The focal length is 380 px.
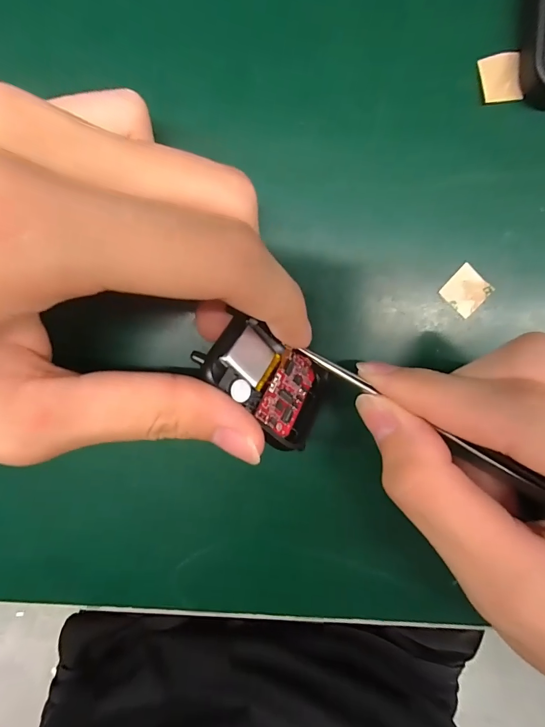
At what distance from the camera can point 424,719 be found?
316 mm

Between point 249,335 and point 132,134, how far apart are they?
0.230 ft

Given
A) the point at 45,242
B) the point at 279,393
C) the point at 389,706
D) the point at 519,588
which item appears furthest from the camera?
the point at 389,706

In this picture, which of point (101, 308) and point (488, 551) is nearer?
point (488, 551)

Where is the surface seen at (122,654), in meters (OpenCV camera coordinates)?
(-0.115, 0.223, 0.287)

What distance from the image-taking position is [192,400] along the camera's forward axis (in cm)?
10.4

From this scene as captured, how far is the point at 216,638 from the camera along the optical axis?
0.924ft

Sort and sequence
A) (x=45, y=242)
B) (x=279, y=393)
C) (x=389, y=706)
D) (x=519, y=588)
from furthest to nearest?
1. (x=389, y=706)
2. (x=279, y=393)
3. (x=519, y=588)
4. (x=45, y=242)

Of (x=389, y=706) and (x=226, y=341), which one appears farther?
(x=389, y=706)

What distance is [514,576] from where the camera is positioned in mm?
95

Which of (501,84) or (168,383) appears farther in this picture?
(501,84)

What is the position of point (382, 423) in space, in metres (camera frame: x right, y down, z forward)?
(0.035, 0.019, 0.121)

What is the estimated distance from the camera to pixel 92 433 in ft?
0.33

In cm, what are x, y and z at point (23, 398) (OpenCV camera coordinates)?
(-6.0, 0.9, 9.1)

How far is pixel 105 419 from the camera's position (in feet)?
0.33

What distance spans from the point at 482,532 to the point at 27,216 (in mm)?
126

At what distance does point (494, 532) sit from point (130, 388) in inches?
4.13

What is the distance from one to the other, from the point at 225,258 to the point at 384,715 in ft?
1.24

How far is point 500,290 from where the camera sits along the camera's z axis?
25.7 cm

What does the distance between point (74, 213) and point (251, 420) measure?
68mm

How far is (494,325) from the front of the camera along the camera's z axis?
26.1 centimetres

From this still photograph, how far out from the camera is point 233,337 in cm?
12.1
